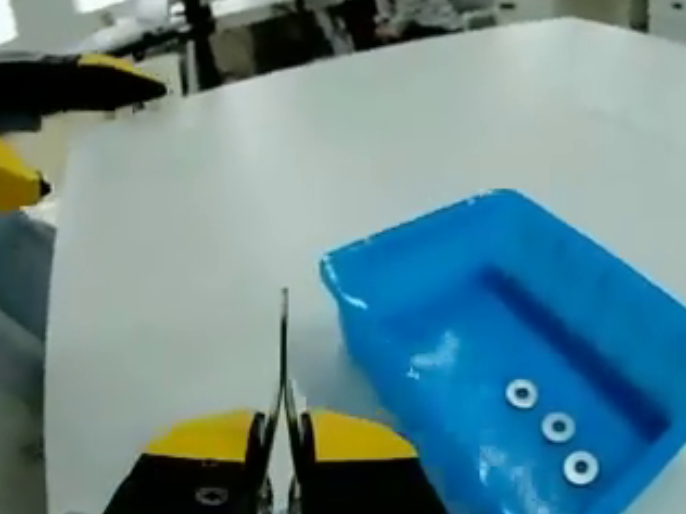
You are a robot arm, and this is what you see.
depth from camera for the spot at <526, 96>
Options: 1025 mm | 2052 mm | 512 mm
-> 512 mm
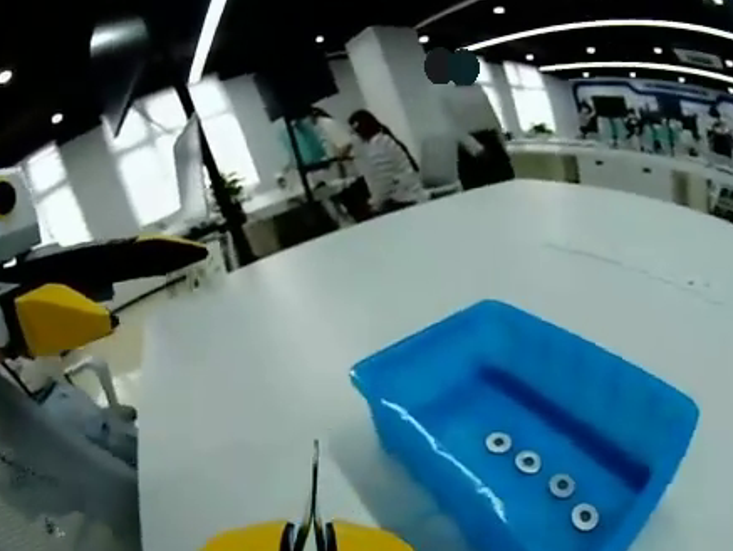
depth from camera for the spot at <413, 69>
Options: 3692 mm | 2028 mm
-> 3692 mm
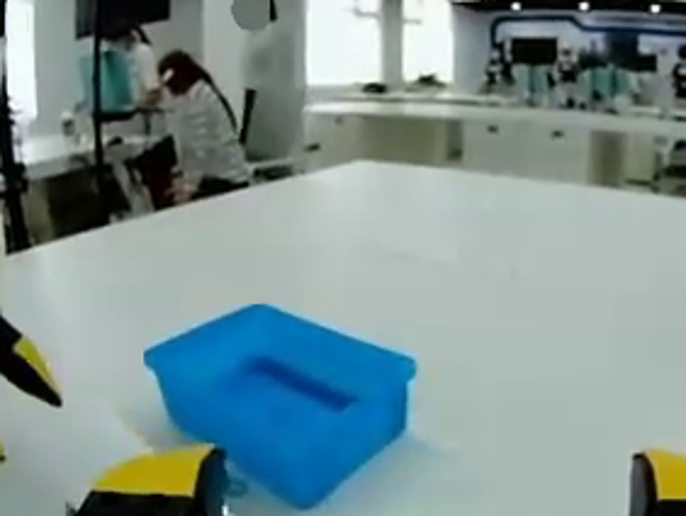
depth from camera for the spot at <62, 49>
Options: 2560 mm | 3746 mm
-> 3746 mm
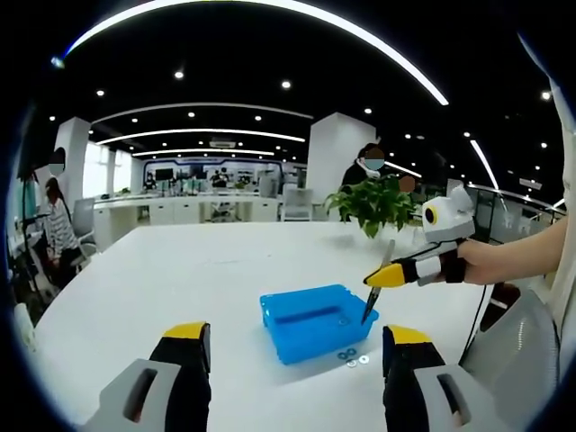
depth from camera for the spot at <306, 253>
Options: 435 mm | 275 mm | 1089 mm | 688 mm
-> 688 mm
